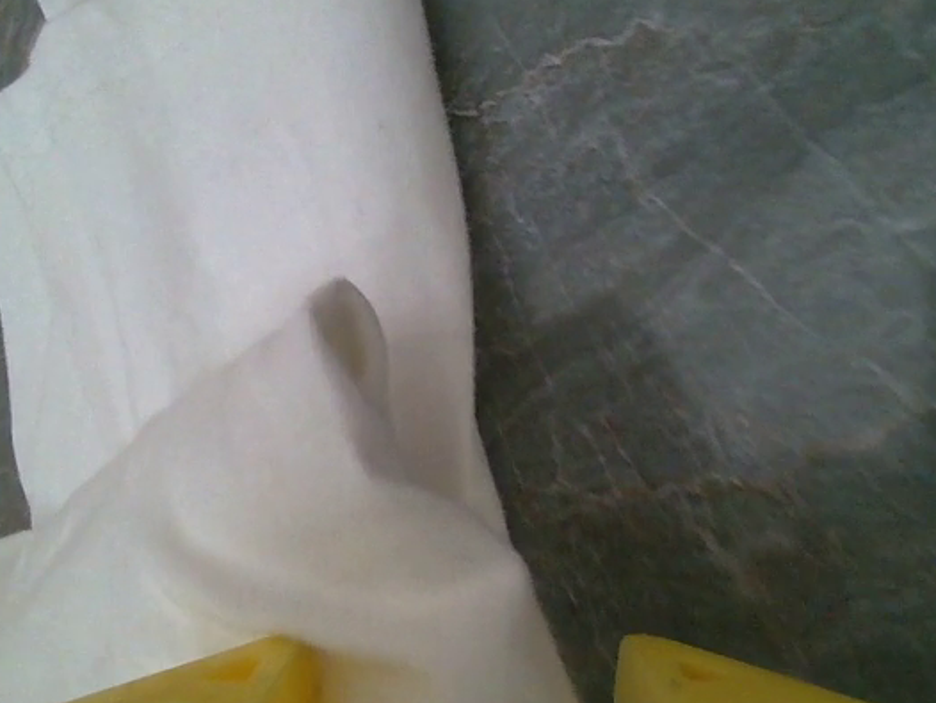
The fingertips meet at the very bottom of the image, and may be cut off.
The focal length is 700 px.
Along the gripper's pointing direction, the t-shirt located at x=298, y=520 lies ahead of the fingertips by 0.014 meters.
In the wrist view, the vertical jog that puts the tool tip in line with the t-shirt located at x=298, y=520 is 0.014 meters up.
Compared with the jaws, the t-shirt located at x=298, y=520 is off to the left.
